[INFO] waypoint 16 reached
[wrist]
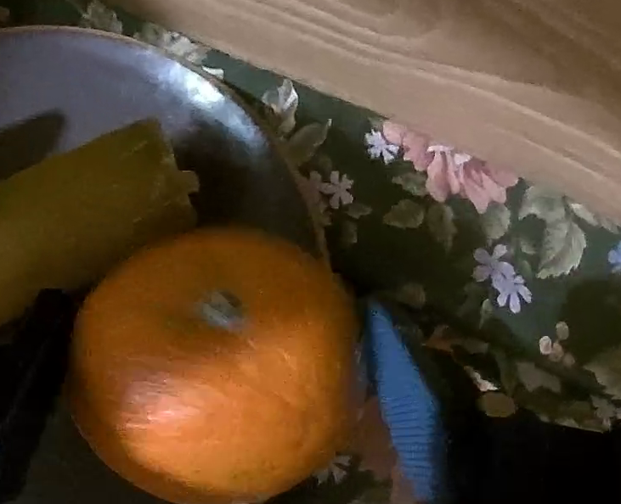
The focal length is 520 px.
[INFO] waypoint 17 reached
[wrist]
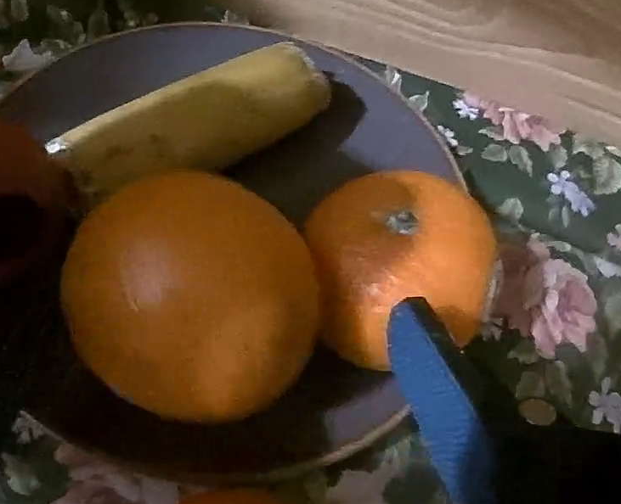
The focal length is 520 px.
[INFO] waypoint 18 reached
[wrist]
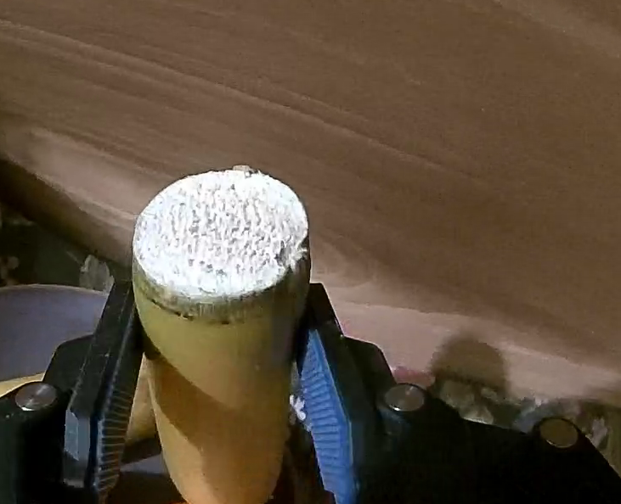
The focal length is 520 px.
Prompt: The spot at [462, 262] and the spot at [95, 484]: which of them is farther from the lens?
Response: The spot at [462, 262]

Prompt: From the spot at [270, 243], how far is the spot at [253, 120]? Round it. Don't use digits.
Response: Thirteen centimetres

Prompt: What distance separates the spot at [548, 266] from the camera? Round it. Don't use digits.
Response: Twenty-three centimetres

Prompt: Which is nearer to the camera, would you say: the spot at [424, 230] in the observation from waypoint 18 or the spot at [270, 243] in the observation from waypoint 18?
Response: The spot at [270, 243] in the observation from waypoint 18

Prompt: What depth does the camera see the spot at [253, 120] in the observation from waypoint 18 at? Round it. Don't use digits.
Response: Twenty-one centimetres

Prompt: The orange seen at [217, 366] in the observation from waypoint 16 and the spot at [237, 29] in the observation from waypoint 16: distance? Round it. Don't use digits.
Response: Seventeen centimetres

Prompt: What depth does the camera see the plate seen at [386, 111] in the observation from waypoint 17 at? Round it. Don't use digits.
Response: Twenty-two centimetres

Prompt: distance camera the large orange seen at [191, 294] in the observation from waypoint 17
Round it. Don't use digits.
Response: Eleven centimetres

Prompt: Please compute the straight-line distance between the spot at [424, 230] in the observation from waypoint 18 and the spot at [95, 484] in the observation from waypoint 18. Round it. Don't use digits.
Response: Nineteen centimetres

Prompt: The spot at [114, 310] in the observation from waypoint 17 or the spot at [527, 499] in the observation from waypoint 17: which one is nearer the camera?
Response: The spot at [527, 499] in the observation from waypoint 17

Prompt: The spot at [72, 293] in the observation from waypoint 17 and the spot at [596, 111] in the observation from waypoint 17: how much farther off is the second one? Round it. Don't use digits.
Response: Fourteen centimetres

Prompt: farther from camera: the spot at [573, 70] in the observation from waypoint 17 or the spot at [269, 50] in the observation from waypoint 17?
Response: The spot at [573, 70] in the observation from waypoint 17

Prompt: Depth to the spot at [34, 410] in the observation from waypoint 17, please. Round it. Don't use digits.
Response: Thirteen centimetres

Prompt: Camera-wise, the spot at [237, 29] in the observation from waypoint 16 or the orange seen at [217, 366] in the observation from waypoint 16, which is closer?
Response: The orange seen at [217, 366] in the observation from waypoint 16

